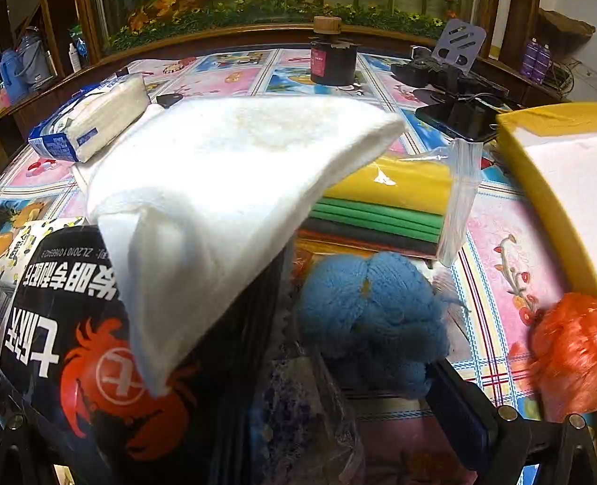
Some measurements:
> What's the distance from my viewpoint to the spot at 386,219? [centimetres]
It's roughly 12.4cm from the lens.
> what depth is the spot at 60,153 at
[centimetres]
Maybe 10.1cm.
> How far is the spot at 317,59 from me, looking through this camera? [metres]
Around 0.305m.
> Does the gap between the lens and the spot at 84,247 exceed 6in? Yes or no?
no
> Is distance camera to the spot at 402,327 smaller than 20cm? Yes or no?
yes
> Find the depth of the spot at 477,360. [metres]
Close to 0.108m.
